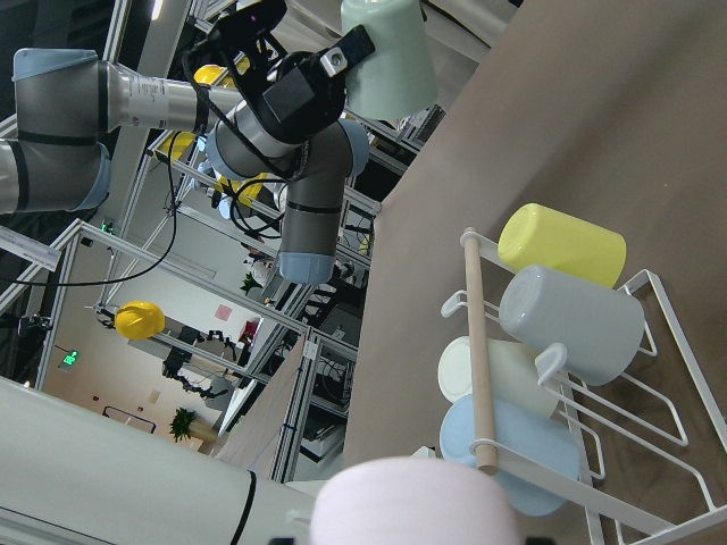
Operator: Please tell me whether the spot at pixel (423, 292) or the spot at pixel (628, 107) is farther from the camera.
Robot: the spot at pixel (423, 292)
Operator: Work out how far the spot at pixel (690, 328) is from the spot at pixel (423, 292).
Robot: 61.7 centimeters
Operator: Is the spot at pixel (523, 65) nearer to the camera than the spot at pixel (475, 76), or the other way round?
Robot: the spot at pixel (523, 65)
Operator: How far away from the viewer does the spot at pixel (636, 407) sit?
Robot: 45.3 centimeters
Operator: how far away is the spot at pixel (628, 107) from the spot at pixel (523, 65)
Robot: 48.6 centimeters
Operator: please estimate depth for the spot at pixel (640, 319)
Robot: 37.6 centimeters
